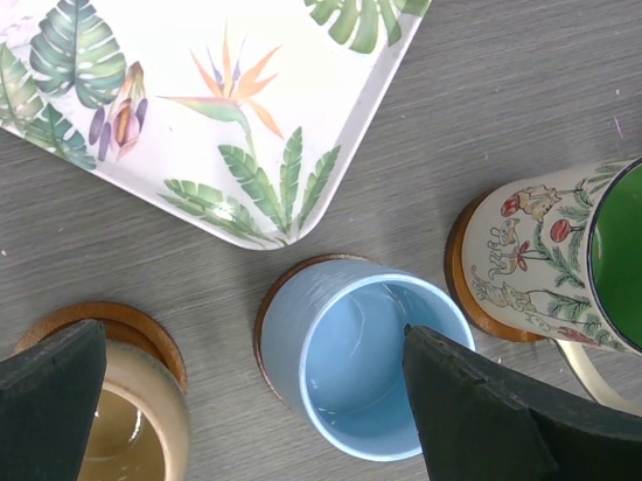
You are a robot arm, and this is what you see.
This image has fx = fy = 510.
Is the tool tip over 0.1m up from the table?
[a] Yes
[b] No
[a] Yes
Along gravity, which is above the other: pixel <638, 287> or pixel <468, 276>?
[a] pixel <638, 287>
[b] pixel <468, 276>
[a] pixel <638, 287>
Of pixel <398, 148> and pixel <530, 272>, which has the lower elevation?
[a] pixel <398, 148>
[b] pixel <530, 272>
[a] pixel <398, 148>
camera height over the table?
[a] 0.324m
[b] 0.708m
[a] 0.324m
